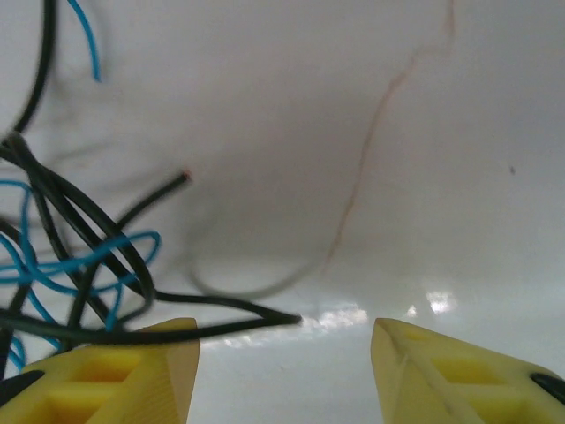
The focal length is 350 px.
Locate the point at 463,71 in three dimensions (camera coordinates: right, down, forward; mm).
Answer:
(50, -39, 95)

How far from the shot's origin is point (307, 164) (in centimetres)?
10.5

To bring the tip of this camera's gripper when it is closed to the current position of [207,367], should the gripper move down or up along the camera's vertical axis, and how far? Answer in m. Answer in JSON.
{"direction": "down", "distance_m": 0.024}

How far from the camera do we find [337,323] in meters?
0.12

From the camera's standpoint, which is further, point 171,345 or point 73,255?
point 73,255

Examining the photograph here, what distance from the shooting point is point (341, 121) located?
10.1 centimetres

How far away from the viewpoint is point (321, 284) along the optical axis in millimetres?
114

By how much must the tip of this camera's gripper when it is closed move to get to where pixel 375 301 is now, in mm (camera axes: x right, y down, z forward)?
(30, -4, 19)

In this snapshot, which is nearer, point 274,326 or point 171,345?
point 171,345

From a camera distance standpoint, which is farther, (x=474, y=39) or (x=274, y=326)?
(x=274, y=326)

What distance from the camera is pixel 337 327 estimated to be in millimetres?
117

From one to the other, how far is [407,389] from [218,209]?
72 mm

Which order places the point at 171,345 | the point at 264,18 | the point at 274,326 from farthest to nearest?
1. the point at 274,326
2. the point at 264,18
3. the point at 171,345

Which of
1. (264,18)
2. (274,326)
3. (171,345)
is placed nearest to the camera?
(171,345)

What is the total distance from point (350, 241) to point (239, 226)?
3.6 centimetres

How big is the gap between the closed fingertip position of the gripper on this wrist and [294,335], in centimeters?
2.7

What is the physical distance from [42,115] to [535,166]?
152 mm

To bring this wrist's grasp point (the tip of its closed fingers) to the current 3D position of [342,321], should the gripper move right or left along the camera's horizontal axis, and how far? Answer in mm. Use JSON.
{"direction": "right", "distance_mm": 20}

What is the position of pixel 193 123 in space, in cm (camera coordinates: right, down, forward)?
(-2.7, -2.7, 10.7)

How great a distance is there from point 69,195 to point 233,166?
0.149 feet

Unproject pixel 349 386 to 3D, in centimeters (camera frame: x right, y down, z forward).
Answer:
(2.4, 6.2, 12.2)

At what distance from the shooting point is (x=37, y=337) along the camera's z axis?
13.3 centimetres

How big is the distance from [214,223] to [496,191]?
0.284 ft

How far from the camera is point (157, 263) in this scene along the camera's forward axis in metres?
0.12

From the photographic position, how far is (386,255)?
109 millimetres

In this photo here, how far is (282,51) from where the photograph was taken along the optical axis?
0.324 ft
